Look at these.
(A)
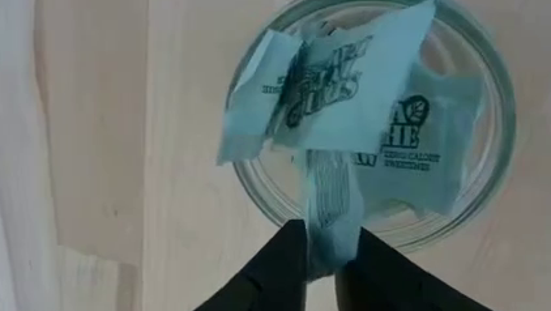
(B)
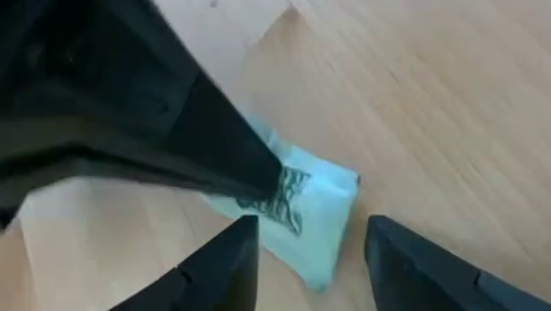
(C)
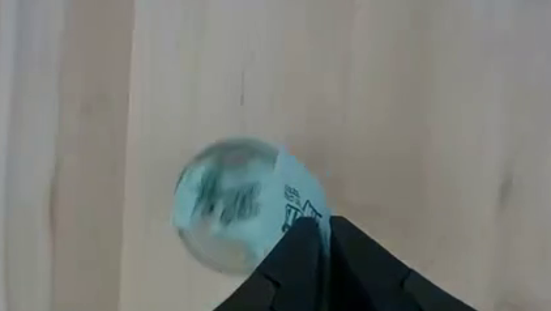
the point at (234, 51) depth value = 27.6cm.
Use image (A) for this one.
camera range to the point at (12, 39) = 17.5cm.
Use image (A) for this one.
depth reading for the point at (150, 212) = 19.0cm.
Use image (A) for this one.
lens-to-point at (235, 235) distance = 18.5cm.
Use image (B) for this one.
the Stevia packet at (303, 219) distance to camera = 11.7cm.
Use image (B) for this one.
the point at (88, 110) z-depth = 9.6cm.
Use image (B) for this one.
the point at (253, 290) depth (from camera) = 9.2cm.
